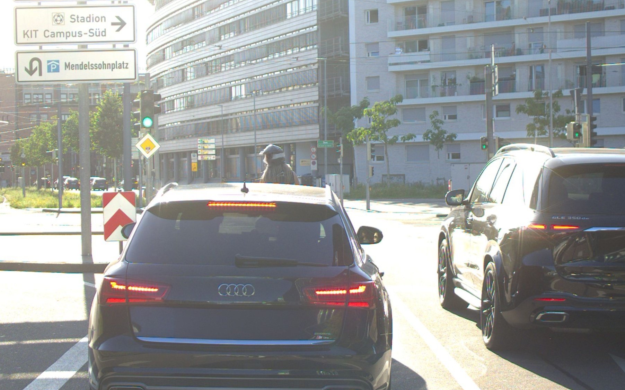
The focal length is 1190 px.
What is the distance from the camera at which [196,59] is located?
19.3 meters

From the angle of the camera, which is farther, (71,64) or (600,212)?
(71,64)

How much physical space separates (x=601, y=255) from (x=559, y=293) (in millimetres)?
427

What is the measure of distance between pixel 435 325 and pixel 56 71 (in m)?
9.76

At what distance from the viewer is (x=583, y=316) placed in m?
9.17

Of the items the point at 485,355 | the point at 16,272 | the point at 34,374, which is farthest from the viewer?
the point at 16,272

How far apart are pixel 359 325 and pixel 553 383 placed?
111 inches

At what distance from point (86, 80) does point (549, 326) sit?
1177 cm

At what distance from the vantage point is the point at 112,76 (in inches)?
758

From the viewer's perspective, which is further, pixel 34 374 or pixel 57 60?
pixel 57 60

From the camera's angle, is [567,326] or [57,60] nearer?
[567,326]

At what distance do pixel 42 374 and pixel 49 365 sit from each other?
15.1 inches

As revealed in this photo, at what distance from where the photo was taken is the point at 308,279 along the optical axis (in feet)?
21.4

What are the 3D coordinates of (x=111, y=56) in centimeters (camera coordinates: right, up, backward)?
(-327, 224, -1924)

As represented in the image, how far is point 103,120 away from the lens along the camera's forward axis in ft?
241

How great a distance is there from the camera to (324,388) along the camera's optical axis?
6462 mm

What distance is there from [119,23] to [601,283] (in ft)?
39.0

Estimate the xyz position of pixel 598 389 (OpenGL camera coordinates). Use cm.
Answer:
(210, -141, -870)

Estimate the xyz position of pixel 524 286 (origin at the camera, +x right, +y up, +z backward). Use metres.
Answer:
(1.68, -0.72, -9.43)

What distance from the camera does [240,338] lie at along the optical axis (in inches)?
258

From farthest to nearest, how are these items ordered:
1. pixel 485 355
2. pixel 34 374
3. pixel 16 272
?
pixel 16 272 → pixel 485 355 → pixel 34 374

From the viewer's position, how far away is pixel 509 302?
9.86 m

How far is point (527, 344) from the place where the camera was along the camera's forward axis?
981 centimetres
